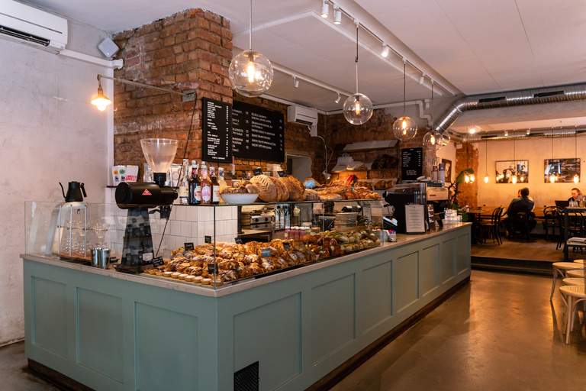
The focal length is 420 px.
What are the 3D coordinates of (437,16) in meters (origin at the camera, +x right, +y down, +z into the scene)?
(1.47, -1.82, 4.27)

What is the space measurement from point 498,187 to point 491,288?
8013 millimetres

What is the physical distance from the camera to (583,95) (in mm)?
6867

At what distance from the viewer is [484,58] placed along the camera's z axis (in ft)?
18.6

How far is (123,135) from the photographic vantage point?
457 cm

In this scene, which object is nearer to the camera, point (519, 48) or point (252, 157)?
point (519, 48)

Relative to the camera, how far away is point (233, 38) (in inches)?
190

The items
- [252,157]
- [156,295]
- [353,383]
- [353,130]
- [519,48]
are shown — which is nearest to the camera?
[156,295]

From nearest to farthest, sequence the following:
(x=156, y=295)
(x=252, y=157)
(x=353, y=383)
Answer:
(x=156, y=295)
(x=353, y=383)
(x=252, y=157)

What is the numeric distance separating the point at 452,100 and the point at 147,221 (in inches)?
268

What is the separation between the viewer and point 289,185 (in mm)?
2973

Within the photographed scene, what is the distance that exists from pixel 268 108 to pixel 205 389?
5.85 metres

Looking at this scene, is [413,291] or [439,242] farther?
[439,242]

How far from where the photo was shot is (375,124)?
28.3 feet

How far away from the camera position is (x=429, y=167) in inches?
318

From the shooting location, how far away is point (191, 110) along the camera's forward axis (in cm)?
400

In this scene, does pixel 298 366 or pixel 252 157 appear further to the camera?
pixel 252 157

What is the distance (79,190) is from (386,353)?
2.91 m

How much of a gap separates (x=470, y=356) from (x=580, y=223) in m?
7.28

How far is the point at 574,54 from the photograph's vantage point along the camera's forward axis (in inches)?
218

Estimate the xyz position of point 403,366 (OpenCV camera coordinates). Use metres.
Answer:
(0.90, 1.39, 3.43)

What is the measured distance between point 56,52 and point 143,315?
120 inches

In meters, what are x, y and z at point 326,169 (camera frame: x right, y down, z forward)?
(0.74, -0.56, 9.19)
